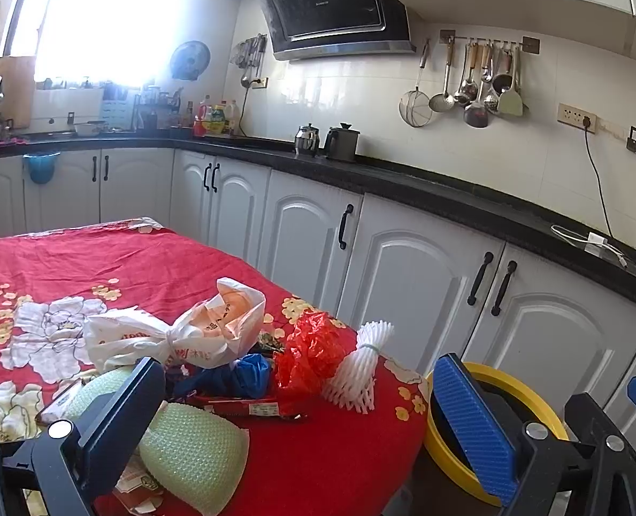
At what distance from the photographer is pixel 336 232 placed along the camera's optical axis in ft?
3.08

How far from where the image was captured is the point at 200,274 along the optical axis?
1.622ft

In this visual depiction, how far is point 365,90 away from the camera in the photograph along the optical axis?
1.41 metres

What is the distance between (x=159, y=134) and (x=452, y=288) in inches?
69.62

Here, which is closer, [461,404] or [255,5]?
[461,404]

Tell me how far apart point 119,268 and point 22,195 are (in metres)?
1.22

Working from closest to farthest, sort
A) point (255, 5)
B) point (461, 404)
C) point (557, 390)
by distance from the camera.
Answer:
point (461, 404) < point (557, 390) < point (255, 5)

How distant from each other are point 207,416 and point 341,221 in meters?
0.74

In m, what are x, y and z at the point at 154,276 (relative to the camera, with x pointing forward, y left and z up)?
(0.455, 0.247, -0.027)

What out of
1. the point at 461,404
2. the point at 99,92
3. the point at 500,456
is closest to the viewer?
the point at 500,456

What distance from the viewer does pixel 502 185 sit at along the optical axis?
107.9 centimetres

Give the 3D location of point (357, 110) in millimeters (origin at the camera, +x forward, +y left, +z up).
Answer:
(1459, -197, 704)

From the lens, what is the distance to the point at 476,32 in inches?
39.07

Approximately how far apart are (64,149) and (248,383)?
155.0 cm

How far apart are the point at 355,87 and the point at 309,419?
1.53 meters

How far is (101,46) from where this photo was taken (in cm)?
141.6

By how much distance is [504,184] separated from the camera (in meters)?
1.07

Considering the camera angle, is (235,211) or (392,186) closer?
(392,186)

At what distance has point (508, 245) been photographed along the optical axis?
61.3 cm

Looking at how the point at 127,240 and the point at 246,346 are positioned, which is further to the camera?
the point at 127,240

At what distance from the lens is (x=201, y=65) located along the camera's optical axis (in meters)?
1.93

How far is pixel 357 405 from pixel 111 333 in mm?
235

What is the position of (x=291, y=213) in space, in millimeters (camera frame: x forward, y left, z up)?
(1056, 84, 143)
